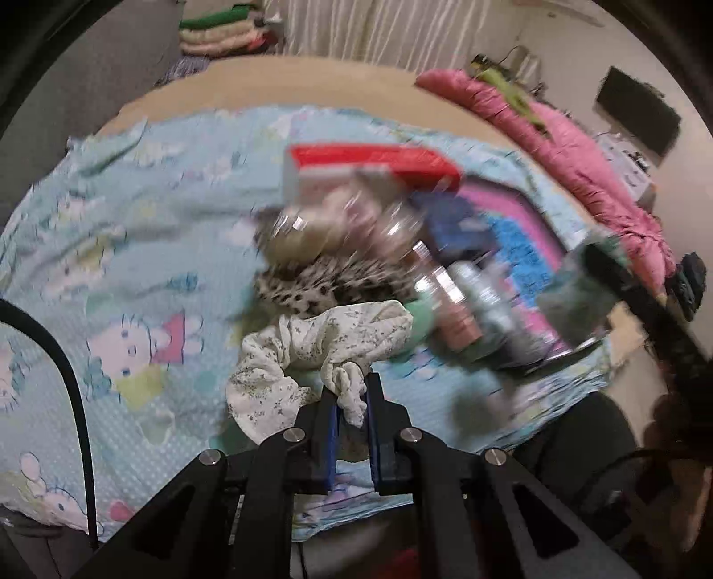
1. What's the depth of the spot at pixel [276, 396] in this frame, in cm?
approx. 11.6 cm
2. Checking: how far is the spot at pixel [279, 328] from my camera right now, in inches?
approx. 5.3 in
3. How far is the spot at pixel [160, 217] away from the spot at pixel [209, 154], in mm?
approx. 164 mm
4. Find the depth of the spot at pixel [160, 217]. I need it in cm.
approx. 23.9 cm
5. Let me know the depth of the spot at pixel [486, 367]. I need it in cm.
approx. 22.2 cm
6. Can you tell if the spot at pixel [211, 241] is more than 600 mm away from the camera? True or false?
false
